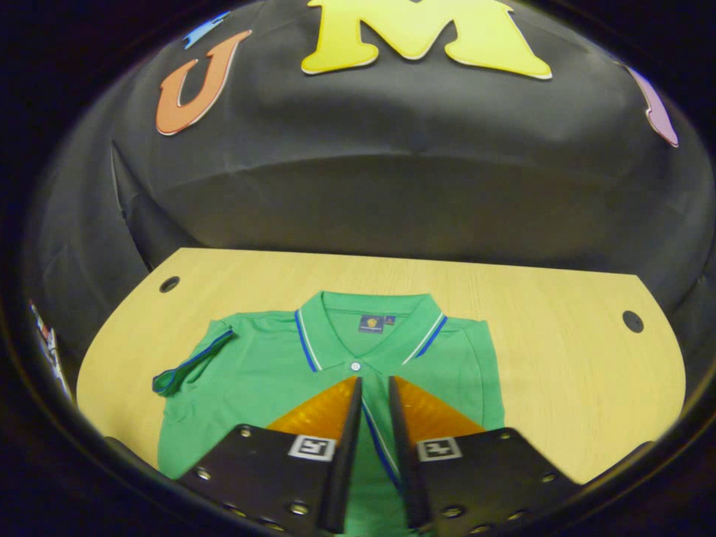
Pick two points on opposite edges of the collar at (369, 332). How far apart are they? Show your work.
Actual size: about 15.8 cm
Edges: (299, 331), (435, 334)
Size in pixels = sqrt((435 - 299)^2 + (334 - 331)^2) = 136 px
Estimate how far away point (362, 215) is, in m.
0.360
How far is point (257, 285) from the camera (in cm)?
35.8
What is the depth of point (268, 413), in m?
0.168
